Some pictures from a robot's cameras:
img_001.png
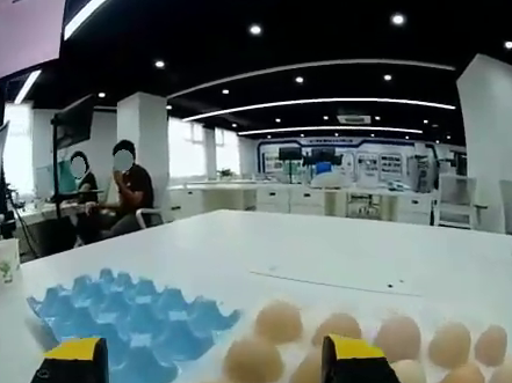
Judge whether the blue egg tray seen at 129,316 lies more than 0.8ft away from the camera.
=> no
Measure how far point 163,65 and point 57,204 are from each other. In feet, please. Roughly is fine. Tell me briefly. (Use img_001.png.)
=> roughly 9ft
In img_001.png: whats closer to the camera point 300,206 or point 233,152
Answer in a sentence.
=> Point 300,206 is nearer the lens.
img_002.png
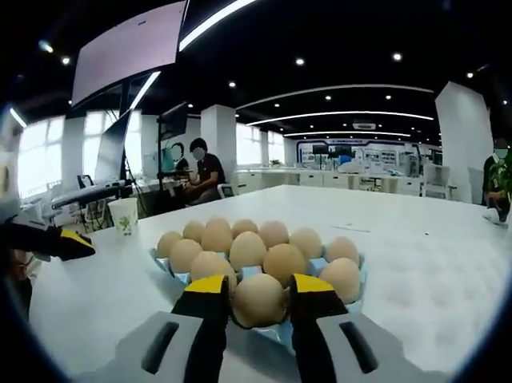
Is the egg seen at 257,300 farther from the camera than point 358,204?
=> no
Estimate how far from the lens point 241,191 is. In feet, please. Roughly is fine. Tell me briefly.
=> 11ft from the camera.
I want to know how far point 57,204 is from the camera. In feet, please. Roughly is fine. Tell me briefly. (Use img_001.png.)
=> 4ft, roughly.
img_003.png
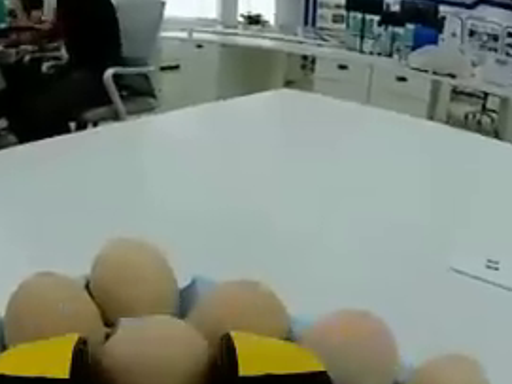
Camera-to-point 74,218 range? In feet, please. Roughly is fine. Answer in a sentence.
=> That's 1ft.
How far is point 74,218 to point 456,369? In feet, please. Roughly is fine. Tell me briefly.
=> Around 1ft, point to point.
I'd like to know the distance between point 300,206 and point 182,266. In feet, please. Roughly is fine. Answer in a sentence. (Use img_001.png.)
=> They're about 7ft apart.
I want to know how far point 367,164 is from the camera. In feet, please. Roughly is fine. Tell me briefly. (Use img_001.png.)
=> About 19ft.
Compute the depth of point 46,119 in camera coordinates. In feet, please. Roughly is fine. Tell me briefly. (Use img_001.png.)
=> Roughly 10ft.
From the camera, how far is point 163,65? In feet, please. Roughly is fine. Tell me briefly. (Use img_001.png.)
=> 10ft.
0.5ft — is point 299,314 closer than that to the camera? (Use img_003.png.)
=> no
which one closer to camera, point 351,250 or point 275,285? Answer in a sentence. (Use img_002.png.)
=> I'd say point 275,285.
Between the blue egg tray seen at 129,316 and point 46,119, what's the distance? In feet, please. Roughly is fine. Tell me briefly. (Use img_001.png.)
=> Looks like 16ft.
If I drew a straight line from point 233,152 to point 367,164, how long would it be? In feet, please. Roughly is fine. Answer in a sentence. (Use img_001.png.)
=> It comes to 11ft.
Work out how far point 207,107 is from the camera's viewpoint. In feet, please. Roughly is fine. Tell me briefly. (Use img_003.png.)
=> 2ft, roughly.
